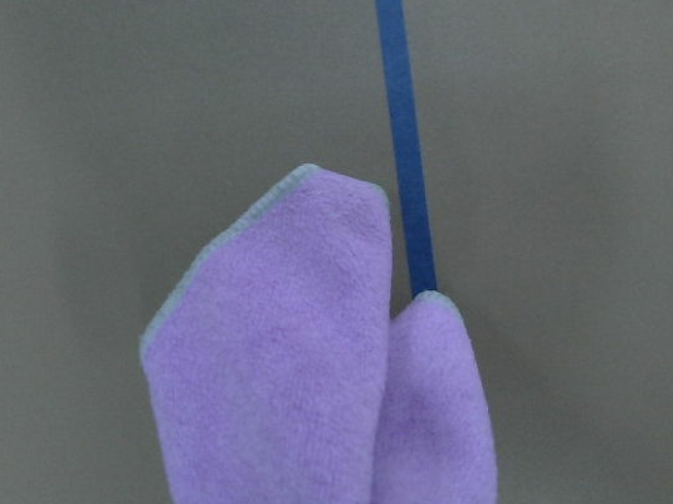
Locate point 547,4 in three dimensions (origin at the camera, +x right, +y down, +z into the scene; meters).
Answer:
(0.079, -0.093, 0.217)

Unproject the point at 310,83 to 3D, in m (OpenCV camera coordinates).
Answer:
(-0.010, -0.065, 0.223)

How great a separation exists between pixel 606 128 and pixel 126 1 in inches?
7.49

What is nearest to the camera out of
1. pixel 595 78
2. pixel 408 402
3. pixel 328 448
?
pixel 328 448

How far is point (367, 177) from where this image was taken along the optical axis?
0.735 feet

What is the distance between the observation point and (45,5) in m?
0.226

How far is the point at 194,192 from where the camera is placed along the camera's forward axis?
228 millimetres

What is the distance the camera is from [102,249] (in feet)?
0.758

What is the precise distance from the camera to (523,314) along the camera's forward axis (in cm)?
22.5

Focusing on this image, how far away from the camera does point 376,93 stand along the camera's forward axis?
222 millimetres

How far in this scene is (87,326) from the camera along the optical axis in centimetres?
23.3

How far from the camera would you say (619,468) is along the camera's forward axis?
0.746ft

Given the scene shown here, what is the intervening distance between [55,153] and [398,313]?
14.9cm

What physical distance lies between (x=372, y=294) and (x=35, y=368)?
14.3cm

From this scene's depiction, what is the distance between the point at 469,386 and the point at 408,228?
0.211ft

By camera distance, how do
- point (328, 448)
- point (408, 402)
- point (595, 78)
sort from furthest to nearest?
point (595, 78) > point (408, 402) > point (328, 448)

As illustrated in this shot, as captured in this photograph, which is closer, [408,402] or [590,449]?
[408,402]

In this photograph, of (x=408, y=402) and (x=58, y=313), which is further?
(x=58, y=313)

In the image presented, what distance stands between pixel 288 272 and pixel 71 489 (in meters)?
0.136

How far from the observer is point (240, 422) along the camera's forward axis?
172 mm

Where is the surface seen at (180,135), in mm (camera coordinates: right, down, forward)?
(-61, -46, 226)

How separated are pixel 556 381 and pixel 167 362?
0.477ft

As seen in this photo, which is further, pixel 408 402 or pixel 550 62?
pixel 550 62
